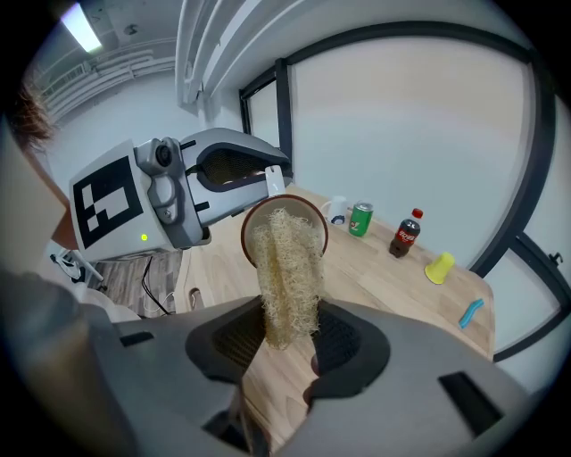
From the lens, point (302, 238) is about 10.8 centimeters away.
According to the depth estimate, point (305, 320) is 8.9 centimeters from the camera.
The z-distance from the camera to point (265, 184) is 12.0 centimeters.
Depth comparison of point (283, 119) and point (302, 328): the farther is point (283, 119).
